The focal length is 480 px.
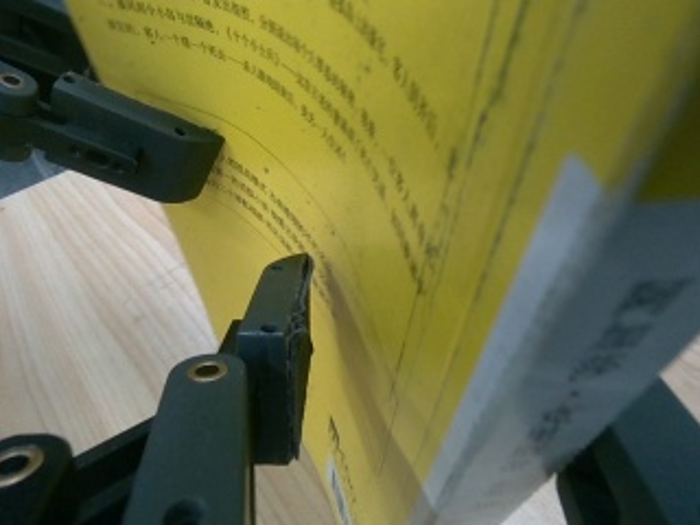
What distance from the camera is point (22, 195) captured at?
34.0 cm

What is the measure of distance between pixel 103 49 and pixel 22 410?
0.197 m

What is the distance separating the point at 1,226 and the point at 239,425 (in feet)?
1.111

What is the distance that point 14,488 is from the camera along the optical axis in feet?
0.200

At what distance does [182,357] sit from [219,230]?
0.114 m

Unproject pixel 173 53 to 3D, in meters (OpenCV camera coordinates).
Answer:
(-0.045, -0.054, 0.121)

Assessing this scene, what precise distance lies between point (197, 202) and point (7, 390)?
16.8 cm

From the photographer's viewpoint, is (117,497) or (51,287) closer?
(117,497)

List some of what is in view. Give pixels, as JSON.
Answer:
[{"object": "cover", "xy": [447, 132]}]

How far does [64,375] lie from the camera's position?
9.62 inches

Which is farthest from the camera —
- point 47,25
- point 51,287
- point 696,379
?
point 51,287

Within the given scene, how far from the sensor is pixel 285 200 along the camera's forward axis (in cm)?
11.7

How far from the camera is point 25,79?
0.089m

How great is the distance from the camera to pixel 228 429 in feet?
0.221

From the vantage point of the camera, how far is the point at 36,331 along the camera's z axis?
10.36 inches

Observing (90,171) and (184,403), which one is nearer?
(184,403)

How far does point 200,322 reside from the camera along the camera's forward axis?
0.262 metres

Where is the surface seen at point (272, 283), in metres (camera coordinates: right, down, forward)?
(-0.017, 0.005, 0.104)
